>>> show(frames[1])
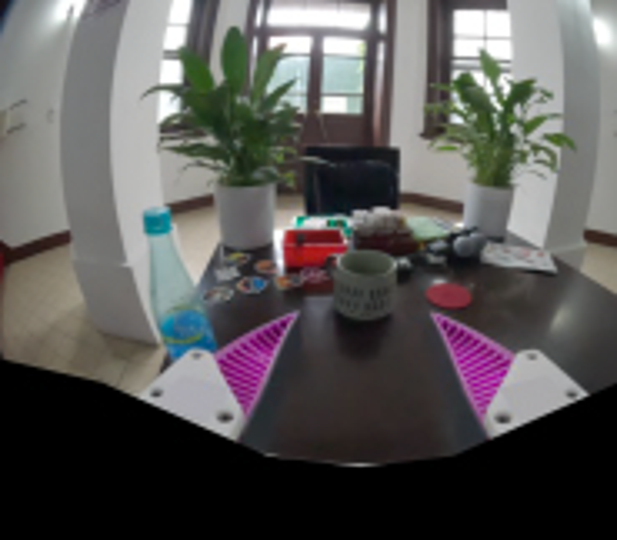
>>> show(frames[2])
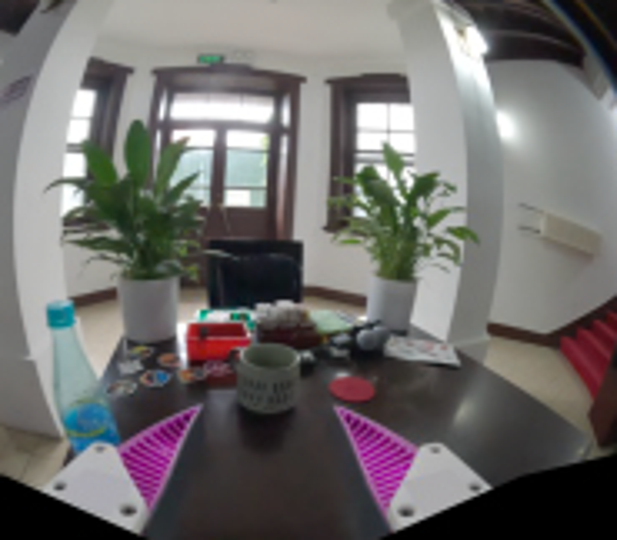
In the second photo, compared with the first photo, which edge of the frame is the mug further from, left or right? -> right
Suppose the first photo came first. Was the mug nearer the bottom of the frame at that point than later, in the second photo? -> no
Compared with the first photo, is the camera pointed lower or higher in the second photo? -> higher
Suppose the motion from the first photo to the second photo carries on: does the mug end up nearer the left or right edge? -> left
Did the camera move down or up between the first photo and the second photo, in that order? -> up
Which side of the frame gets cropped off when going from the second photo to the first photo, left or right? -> right
